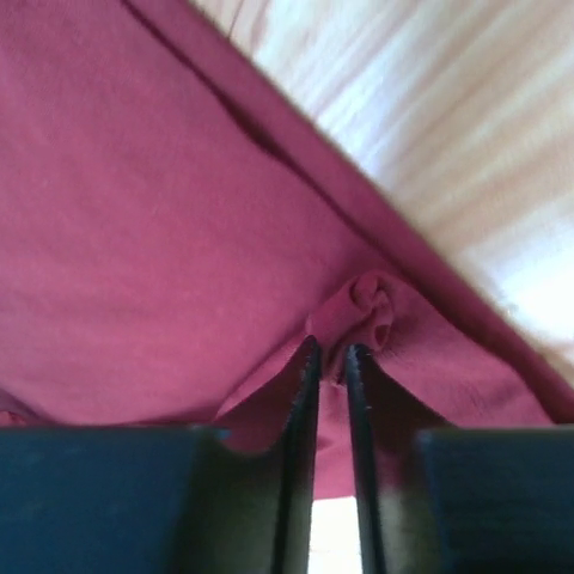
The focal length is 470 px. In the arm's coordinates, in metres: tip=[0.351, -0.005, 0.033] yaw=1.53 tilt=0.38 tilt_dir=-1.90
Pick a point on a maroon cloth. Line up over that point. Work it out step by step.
Maroon cloth: pixel (163, 227)
Going straight down, the gripper lands at: (333, 348)
Error right in the image ≈ -0.070 m
Error up in the image ≈ 0.020 m
Image right, in the arm's axes = (cos(yaw), sin(yaw)) = (cos(1.53), sin(1.53)) = (0.041, 0.999)
Image up, in the arm's axes = (-sin(yaw), cos(yaw)) = (-0.999, 0.041)
Move = error right * image right + error up * image up = -0.070 * (0.041, 0.999) + 0.020 * (-0.999, 0.041) = (-0.023, -0.069) m
New position = tip + move = (0.351, -0.005) + (-0.023, -0.069) = (0.328, -0.074) m
Distance to move = sqrt((-0.023)^2 + (-0.069)^2) = 0.073 m
Already lined up (within 0.02 m)? 0.073 >= 0.02, so no
